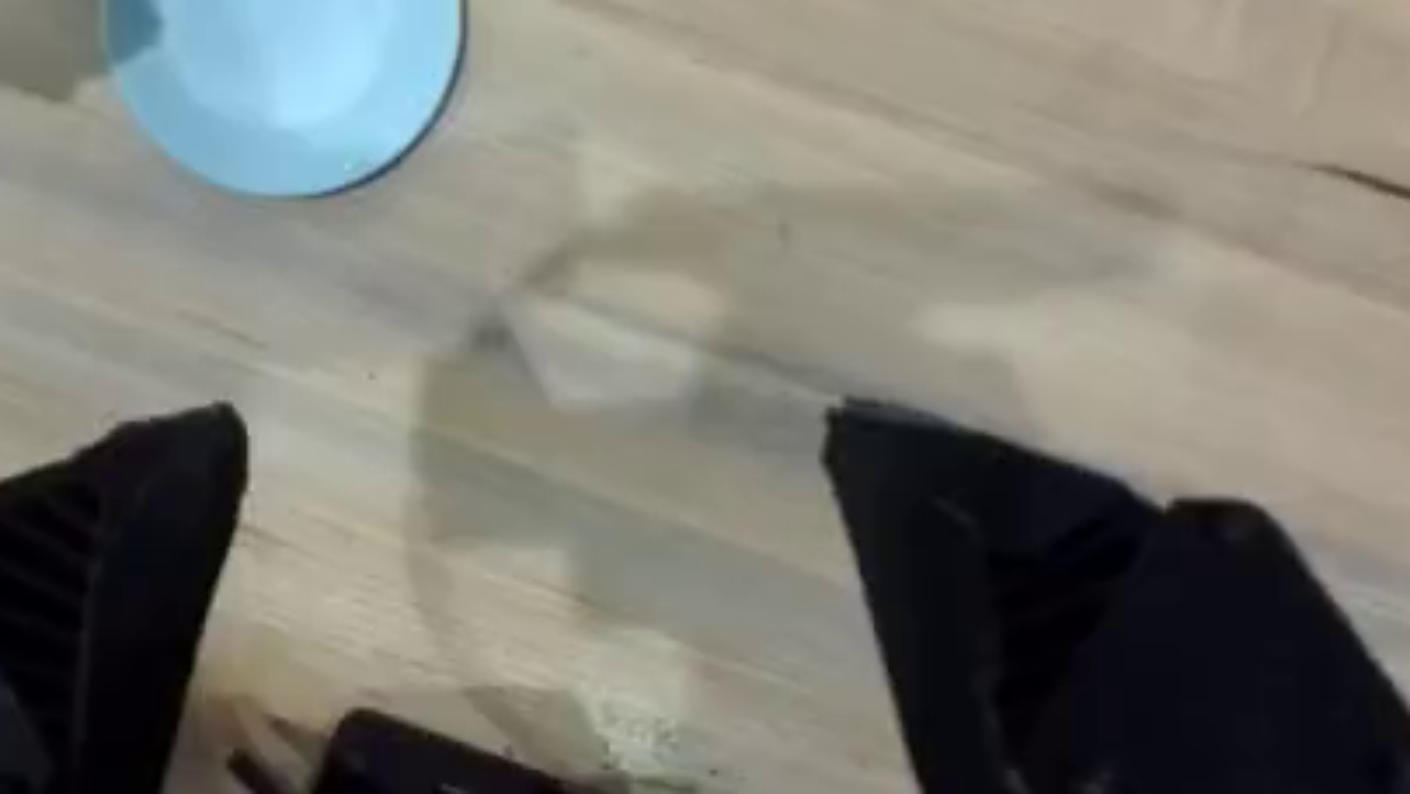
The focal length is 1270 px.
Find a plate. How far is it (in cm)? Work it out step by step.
Pixel: (283, 1)
Endpoints: (106, 10), (461, 10)
Apparent size = 461 - 106 = 355 px
True size ≈ 11.4 cm
Depth = focal length * true size / apparent size = 1270 * 11.4 / 355 = 40.8 cm
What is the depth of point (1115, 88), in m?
0.40
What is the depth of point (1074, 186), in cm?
40.5
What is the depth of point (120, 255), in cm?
42.3
